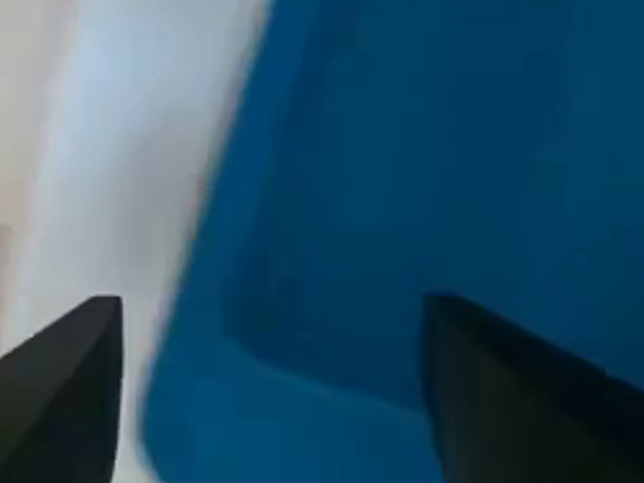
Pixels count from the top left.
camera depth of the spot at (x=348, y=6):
8 inches.
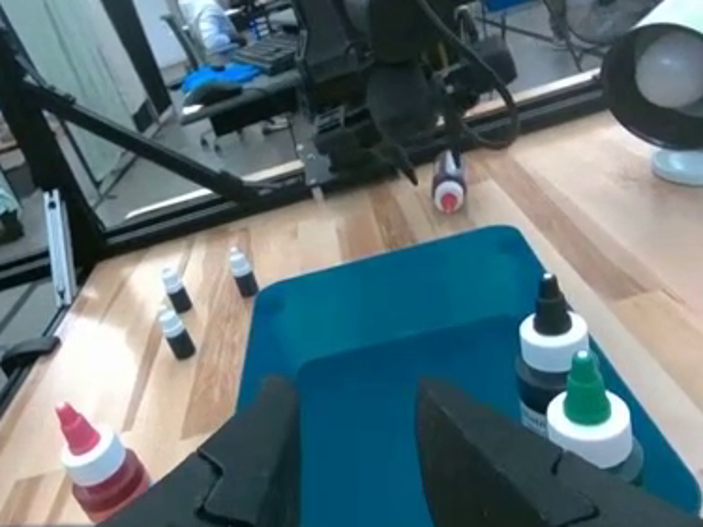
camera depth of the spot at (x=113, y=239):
31 inches.
